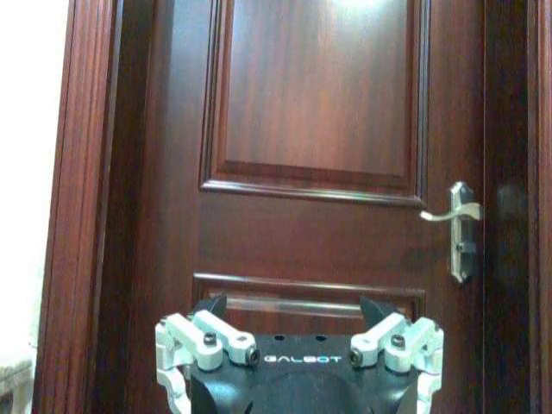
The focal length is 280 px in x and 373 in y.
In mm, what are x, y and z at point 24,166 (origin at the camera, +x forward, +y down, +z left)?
(457, -54, 417)

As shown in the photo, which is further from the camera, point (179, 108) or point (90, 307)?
point (179, 108)

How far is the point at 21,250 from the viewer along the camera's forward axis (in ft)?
1.423

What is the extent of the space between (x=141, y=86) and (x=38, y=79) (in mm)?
156

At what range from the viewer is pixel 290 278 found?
0.543m

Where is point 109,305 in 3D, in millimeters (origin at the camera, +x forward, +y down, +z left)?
(451, 116, 276)

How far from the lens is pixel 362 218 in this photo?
55.4 centimetres

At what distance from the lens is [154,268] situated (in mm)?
533

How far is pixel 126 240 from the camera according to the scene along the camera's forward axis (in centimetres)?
49.2

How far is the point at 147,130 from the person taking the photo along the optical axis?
54.4 centimetres

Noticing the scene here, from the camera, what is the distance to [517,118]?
495 millimetres

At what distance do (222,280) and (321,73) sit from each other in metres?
0.368

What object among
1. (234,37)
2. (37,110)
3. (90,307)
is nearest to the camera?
(90,307)

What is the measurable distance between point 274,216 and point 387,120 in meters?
0.272

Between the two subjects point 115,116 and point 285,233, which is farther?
point 285,233

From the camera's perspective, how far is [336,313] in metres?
0.542

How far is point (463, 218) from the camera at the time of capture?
536 millimetres

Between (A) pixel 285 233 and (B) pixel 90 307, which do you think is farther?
(A) pixel 285 233

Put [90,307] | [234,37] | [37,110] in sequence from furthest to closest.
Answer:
[234,37] > [37,110] > [90,307]

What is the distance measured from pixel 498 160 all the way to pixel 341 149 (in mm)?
292

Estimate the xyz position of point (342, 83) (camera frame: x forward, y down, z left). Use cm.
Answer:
(57.2, -19.4, -12.8)

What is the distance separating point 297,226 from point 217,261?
0.161 m

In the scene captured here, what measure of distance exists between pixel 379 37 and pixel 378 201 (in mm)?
257
